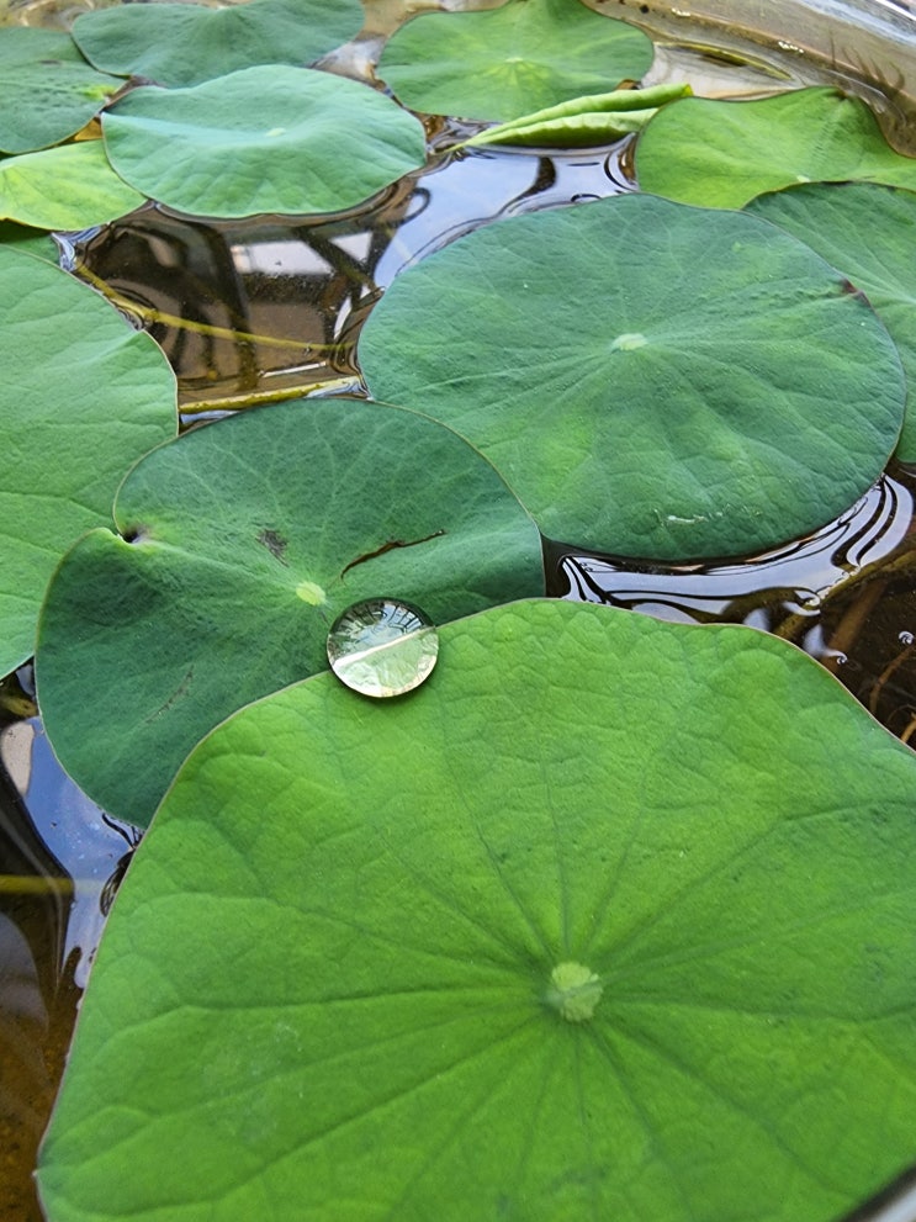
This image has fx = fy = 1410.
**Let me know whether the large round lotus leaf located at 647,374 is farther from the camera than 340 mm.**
No

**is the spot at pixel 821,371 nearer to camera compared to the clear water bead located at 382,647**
No

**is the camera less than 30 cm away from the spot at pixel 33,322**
Yes

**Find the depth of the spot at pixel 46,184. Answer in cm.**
22.2 cm

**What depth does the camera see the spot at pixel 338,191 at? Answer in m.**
0.224 m

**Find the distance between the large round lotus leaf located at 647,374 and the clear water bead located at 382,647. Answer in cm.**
5.7 cm

